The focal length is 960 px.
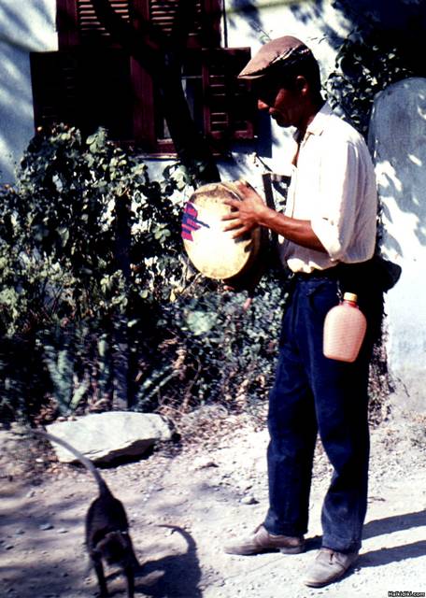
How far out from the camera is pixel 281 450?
397 centimetres

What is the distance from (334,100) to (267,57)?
3.47 m

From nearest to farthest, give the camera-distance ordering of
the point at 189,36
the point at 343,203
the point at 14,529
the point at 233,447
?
the point at 343,203
the point at 14,529
the point at 233,447
the point at 189,36

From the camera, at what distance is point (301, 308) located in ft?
12.5

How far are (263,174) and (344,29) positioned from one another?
3.91 metres

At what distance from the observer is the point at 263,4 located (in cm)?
779

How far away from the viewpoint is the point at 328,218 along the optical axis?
138 inches

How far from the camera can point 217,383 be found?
6.02 metres

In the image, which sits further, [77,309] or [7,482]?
[77,309]

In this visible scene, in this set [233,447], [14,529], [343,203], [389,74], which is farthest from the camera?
[389,74]

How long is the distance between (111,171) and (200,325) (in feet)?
3.56

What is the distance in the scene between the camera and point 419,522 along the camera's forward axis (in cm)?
451

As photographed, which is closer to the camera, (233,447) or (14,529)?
(14,529)

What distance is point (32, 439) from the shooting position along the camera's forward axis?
5348 mm

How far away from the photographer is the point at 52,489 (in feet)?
16.3

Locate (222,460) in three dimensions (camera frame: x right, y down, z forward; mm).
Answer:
(54, 892, 5312)

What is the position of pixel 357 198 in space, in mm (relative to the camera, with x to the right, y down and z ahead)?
(537, -374, 3574)

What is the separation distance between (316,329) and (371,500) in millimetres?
1465

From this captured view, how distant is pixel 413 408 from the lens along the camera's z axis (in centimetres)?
583

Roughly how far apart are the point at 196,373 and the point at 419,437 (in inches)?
55.5

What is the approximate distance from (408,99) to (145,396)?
2373 millimetres

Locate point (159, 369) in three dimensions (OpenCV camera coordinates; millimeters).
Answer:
(-330, 433, 5898)

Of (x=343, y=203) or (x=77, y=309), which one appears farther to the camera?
(x=77, y=309)
